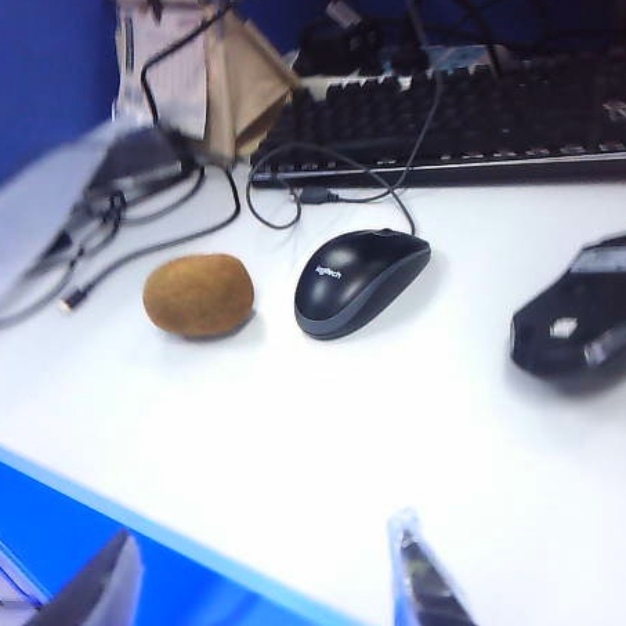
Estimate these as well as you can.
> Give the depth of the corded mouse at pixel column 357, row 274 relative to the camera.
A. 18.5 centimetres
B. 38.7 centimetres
B.
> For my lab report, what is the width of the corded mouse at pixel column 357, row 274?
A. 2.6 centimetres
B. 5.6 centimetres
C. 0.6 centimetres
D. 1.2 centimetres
B.
